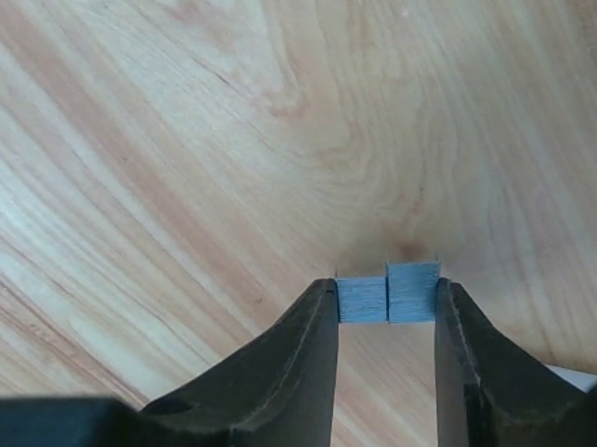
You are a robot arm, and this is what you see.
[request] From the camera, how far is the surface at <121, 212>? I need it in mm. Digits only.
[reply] 154
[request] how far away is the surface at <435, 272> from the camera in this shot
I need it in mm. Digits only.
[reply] 142
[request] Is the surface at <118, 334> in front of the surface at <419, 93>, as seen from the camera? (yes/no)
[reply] No.
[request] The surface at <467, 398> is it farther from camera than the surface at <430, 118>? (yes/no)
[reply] No.
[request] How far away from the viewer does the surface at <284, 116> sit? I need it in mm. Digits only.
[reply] 133
